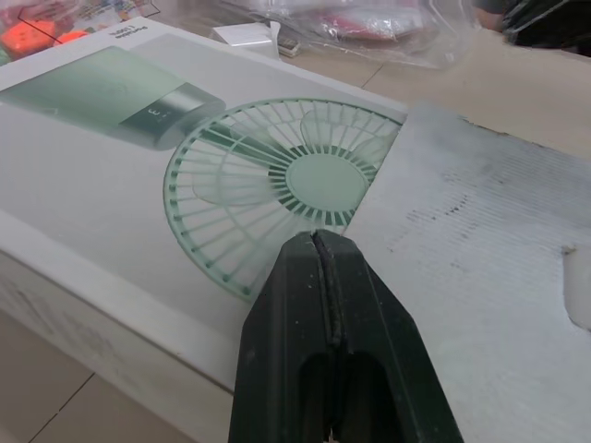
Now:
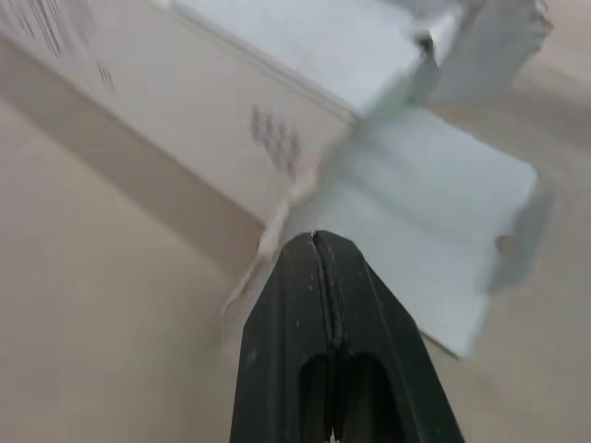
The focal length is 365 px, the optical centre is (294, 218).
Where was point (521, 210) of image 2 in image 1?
out of view
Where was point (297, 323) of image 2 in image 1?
on the gripper
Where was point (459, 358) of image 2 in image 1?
out of view
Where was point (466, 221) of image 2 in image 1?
out of view
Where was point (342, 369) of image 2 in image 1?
on the gripper
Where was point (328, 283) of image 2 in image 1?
on the gripper
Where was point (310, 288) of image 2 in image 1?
on the gripper
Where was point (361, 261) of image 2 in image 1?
on the gripper
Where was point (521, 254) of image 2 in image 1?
out of view
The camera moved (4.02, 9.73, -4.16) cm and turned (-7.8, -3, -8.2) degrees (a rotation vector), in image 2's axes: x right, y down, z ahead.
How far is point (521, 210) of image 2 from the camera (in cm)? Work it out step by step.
In image 1: out of view, so can't triangulate
Depth by eye ≈ 21.6 cm
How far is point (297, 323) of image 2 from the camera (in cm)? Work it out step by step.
In image 1: it moves with the camera, so can't triangulate
Depth by eye ≈ 6.1 cm
